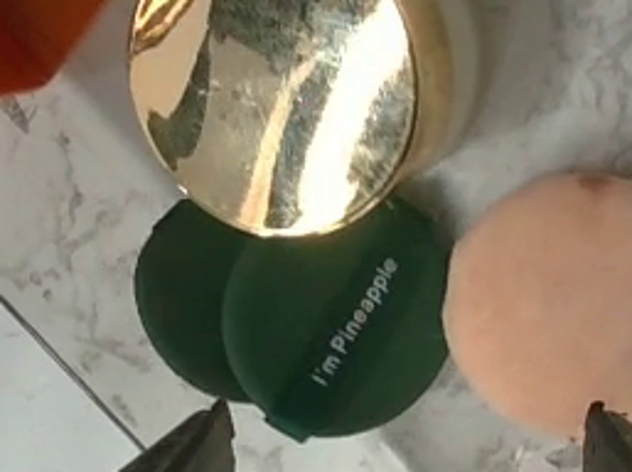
Comparing the dark green compact at (296, 323) with the gold-lidded round jar at (288, 72), the nearer to the camera is the gold-lidded round jar.
Comparing the peach-pink disc at (588, 303) with pixel (173, 188), the nearer to the camera is the peach-pink disc at (588, 303).
Comparing pixel (616, 315) with pixel (377, 57), the nearer to the camera is pixel (377, 57).
Comparing pixel (613, 52) with pixel (104, 43), the nearer to the camera is pixel (613, 52).
Comparing pixel (554, 192) with pixel (23, 360), the nearer to the camera is pixel (554, 192).
In the real scene, the peach-pink disc at (588, 303) and the dark green compact at (296, 323) are separated by 6 cm, point to point.
